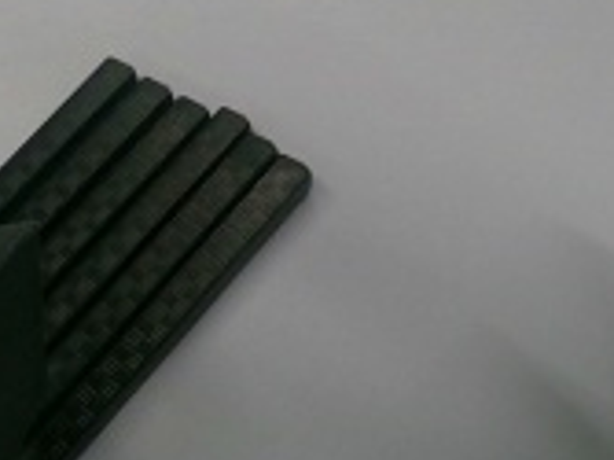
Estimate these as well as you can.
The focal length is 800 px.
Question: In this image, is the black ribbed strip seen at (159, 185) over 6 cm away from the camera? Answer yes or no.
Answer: Yes.

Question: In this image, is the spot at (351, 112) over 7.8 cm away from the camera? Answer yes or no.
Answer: Yes.

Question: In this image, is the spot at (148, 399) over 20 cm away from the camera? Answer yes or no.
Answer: No.

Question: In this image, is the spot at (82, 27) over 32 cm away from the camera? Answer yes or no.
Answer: No.

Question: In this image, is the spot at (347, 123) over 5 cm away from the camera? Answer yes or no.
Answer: Yes.

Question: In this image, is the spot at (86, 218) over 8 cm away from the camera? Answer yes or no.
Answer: Yes.

